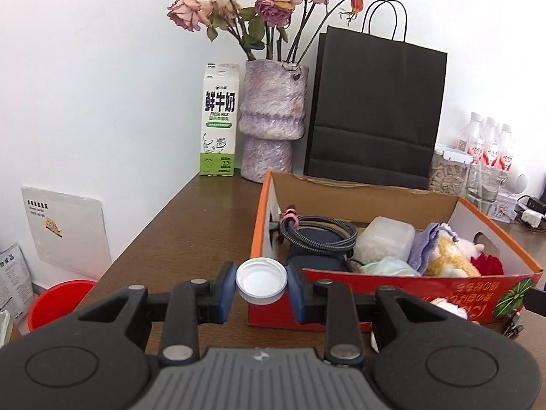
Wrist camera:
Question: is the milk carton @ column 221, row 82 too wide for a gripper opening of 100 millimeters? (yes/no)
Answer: No.

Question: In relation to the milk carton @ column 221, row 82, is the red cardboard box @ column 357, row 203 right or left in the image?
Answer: right

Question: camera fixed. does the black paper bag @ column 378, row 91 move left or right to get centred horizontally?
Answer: left

